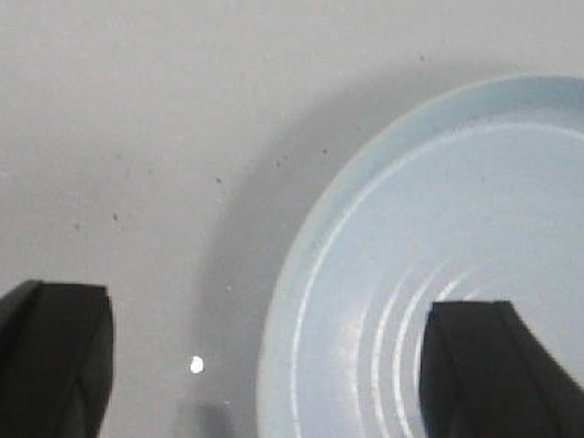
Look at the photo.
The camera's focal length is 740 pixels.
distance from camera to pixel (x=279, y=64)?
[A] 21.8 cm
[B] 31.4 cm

A

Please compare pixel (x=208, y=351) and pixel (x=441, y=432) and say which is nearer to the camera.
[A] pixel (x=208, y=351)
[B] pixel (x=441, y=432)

B

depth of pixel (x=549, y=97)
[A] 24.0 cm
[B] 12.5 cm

A

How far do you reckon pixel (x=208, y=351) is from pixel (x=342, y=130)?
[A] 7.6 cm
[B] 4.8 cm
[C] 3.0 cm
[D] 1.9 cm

A

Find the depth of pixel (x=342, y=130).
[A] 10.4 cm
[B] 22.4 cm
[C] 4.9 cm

B

